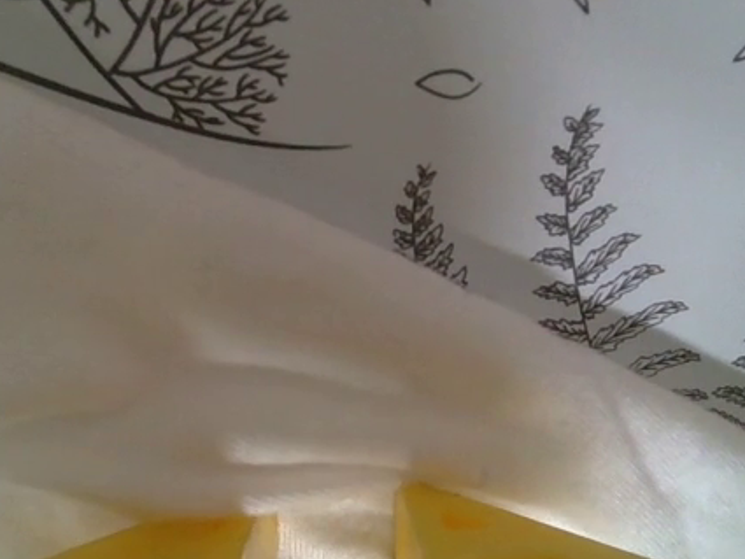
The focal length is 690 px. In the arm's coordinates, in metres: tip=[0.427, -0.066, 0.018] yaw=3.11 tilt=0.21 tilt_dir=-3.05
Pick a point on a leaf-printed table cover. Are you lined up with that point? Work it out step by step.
Leaf-printed table cover: pixel (568, 72)
Where the gripper would land: (332, 515)
Error right in the image ≈ 0.027 m
Error up in the image ≈ 0.057 m
Image right, in the arm's axes = (cos(yaw), sin(yaw)) = (cos(3.11), sin(3.11)) = (-1.000, 0.032)
Image up, in the arm's axes = (-sin(yaw), cos(yaw)) = (-0.032, -1.000)
Move = error right × image right + error up × image up = 0.027 × (-1.000, 0.032) + 0.057 × (-0.032, -1.000) = (-0.029, -0.056) m
Target = tip + move = (0.427, -0.066) + (-0.029, -0.056) = (0.398, -0.122) m
Distance to move = √((-0.029)² + (-0.056)²) = 0.063 m
Lined up (within 0.02 m)? 0.063 ≥ 0.02, so no
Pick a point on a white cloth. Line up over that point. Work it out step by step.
White cloth: pixel (35, 335)
Where the gripper would land: (332, 515)
Error right in the image ≈ -0.032 m
Error up in the image ≈ 0.033 m
Image right, in the arm's axes = (cos(yaw), sin(yaw)) = (cos(3.11), sin(3.11)) = (-1.000, 0.032)
Image up, in the arm's axes = (-sin(yaw), cos(yaw)) = (-0.032, -1.000)
Move = error right × image right + error up × image up = -0.032 × (-1.000, 0.032) + 0.033 × (-0.032, -1.000) = (0.031, -0.034) m
Target = tip + move = (0.427, -0.066) + (0.031, -0.034) = (0.458, -0.100) m
Distance to move = √(0.031² + (-0.034)²) = 0.046 m
Lined up before moving (within 0.02 m)? 0.046 ≥ 0.02, so no
